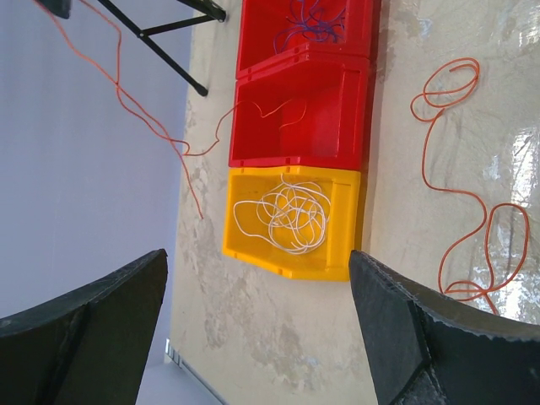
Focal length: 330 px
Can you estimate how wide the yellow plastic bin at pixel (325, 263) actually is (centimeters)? About 11.8 cm across.
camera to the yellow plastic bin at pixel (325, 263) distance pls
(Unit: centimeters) Roughly 38.2 cm.
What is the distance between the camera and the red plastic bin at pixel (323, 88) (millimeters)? The camera is 422 mm from the red plastic bin at pixel (323, 88).
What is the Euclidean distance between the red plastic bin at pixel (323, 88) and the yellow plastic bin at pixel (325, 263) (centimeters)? 22.2 cm
